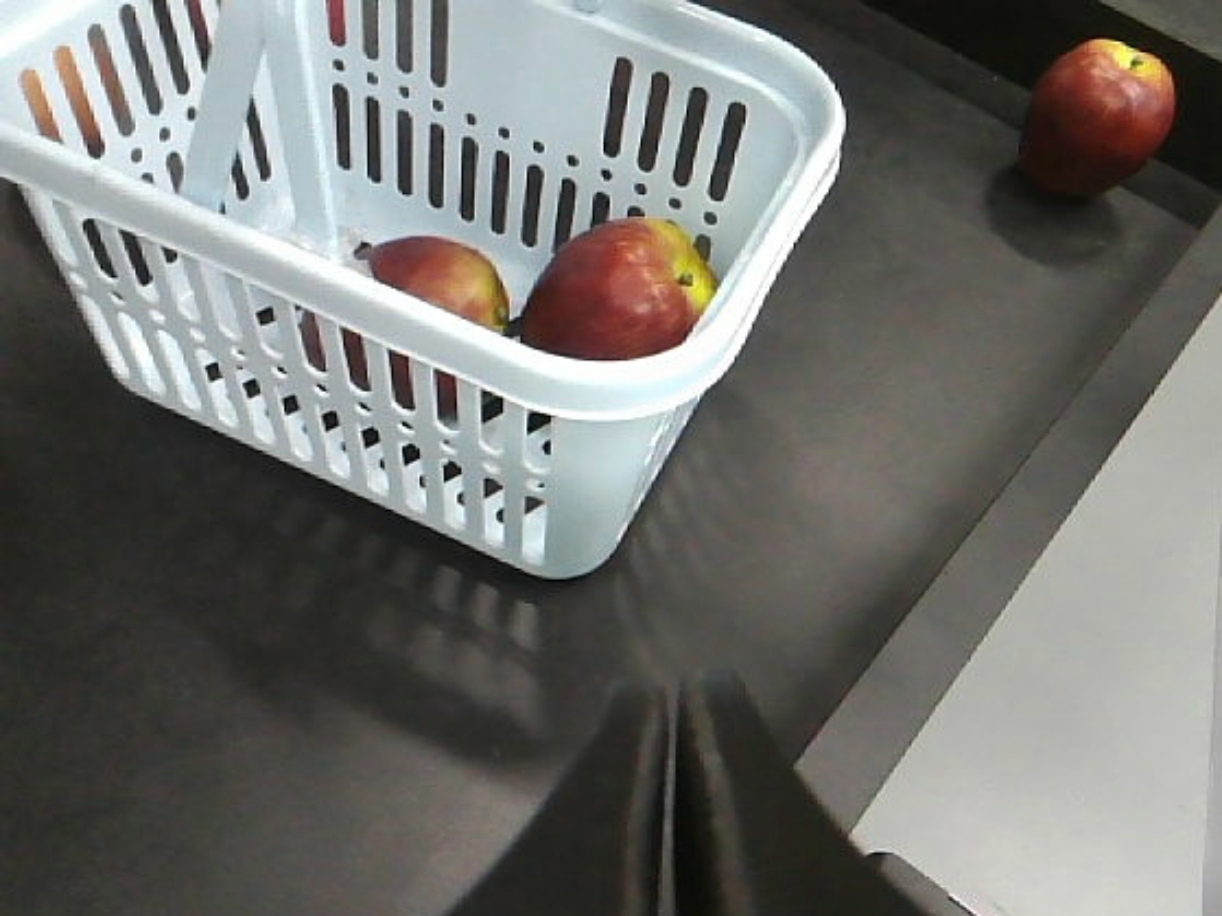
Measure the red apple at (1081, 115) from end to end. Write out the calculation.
True size ≈ 7.3 cm
Endpoints: (1031, 103), (1167, 137)
Size in pixels = √((1167 - 1031)² + (137 - 103)²) = 140 px
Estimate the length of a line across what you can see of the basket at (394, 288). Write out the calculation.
True size ≈ 23.1 cm
Endpoints: (71, 288), (768, 288)
Size in pixels = 768 - 71 = 697 px
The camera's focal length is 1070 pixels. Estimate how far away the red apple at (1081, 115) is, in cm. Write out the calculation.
Distance from the camera = focal length × true size / size in pixels = 1070 × 7.3 / 140 = 55.8 cm
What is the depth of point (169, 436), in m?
0.435
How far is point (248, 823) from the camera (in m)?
0.360
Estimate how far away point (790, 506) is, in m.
0.475
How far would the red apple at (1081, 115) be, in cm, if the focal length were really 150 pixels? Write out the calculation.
Distance from the camera = focal length × true size / size in pixels = 150 × 7.3 / 140 = 7.8 cm
